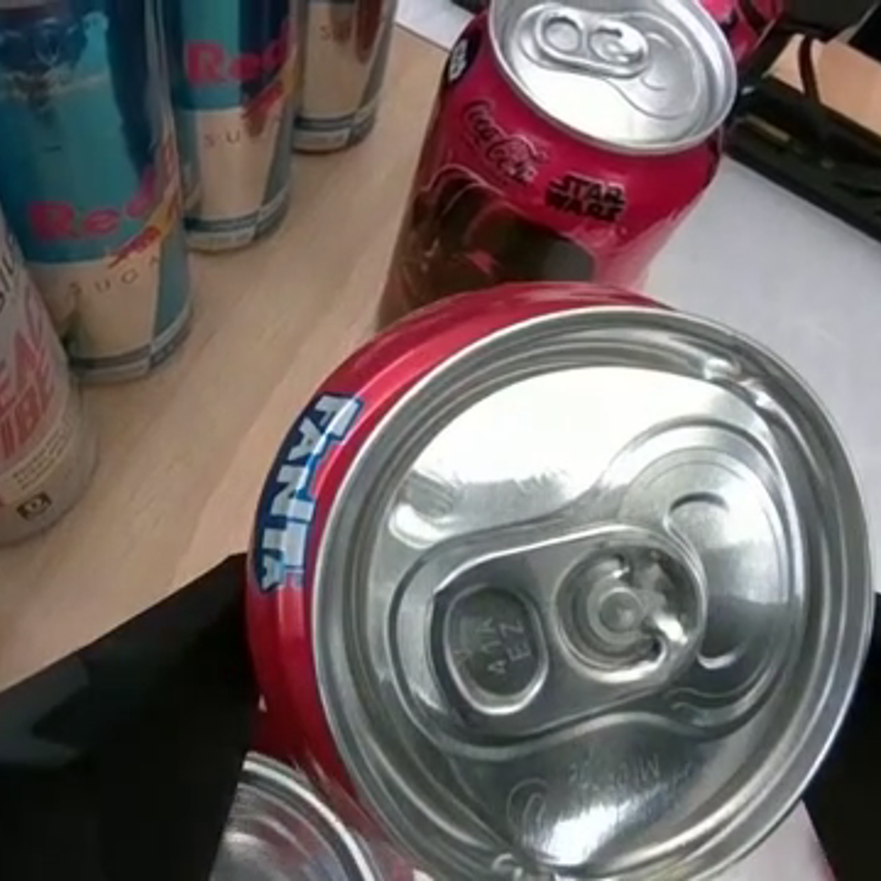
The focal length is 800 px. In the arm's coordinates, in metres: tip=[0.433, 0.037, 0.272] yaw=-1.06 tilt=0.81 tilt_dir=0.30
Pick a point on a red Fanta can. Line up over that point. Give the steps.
Red Fanta can: at (598, 615)
Going straight down, the gripper lands at: (494, 586)
Error right in the picture ≈ -0.002 m
Error up in the picture ≈ -0.013 m
Picture right, in the arm's axes = (cos(yaw), sin(yaw)) = (cos(-1.06), sin(-1.06)) = (0.489, -0.872)
Picture up, in the arm's axes = (-sin(yaw), cos(yaw)) = (0.872, 0.489)
Move = error right * picture right + error up * picture up = -0.002 * (0.489, -0.872) + (-0.013) * (0.872, 0.489) = (-0.012, -0.005) m
New position = tip + move = (0.433, 0.037) + (-0.012, -0.005) = (0.421, 0.032) m
Distance to move = sqrt((-0.012)^2 + (-0.005)^2) = 0.013 m
Lined up before the move (within 0.02 m)? 0.013 < 0.02, so yes
